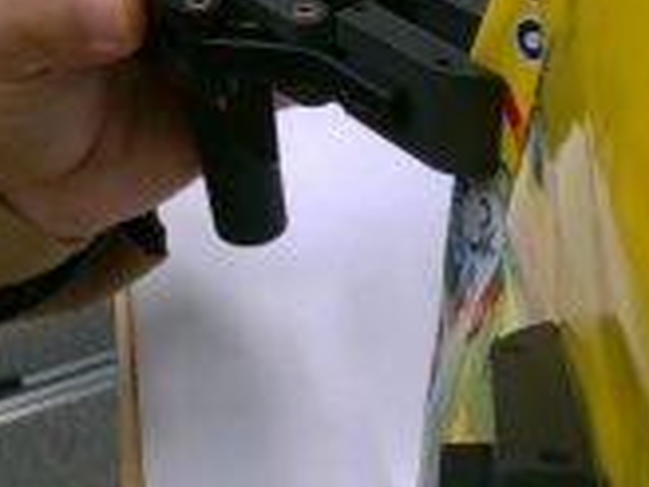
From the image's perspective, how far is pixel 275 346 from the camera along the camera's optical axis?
39.2 cm

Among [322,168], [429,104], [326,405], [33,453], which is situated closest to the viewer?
[429,104]

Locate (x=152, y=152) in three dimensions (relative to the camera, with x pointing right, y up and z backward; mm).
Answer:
(-52, 28, -294)

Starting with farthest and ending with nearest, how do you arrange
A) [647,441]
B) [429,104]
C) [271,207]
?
[271,207]
[429,104]
[647,441]

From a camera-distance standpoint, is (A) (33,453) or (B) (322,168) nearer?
(B) (322,168)

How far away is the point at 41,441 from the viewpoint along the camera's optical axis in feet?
4.519

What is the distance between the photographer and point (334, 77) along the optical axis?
18.9 centimetres

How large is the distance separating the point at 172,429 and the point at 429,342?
11.2cm

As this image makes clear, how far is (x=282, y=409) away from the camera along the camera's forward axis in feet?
1.183

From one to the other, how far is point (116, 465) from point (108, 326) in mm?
318

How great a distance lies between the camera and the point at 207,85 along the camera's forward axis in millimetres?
206

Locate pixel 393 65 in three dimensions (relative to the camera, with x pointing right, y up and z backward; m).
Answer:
(0.015, 0.036, -0.179)

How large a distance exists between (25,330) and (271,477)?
4.459ft

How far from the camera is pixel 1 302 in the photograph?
1.111 feet

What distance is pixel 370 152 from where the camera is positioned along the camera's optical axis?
0.496 meters

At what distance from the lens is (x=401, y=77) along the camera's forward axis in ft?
0.584

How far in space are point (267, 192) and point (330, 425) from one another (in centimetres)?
9.9

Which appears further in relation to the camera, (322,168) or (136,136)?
(322,168)

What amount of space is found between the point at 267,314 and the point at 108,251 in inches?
3.40

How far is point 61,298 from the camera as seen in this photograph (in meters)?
0.352

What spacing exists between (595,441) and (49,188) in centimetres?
24.0

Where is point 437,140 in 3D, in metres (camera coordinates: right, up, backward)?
(0.023, 0.021, -0.176)

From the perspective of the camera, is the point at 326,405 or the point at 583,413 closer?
the point at 583,413
